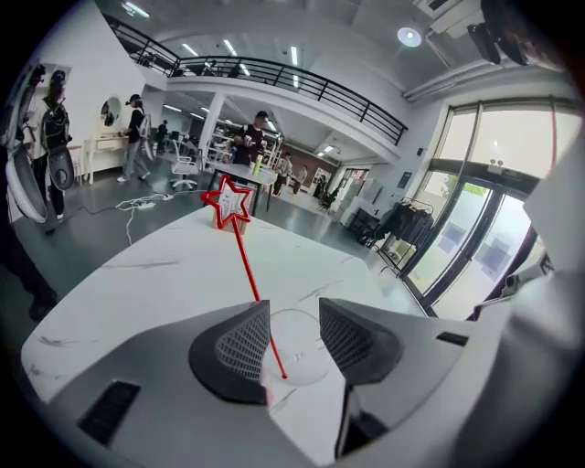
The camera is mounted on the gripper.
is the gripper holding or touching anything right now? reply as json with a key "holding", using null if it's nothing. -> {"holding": null}
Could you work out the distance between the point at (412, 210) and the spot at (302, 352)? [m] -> Around 2.98 m.
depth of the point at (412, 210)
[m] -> Around 2.11 m.
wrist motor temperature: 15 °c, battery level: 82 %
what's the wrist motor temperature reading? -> the wrist motor is at 15 °c.
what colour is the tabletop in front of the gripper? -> the tabletop is white with some faint grey veins.
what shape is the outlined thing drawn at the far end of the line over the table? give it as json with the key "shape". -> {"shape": "star"}
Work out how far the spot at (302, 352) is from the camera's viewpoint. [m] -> Around 0.19 m.
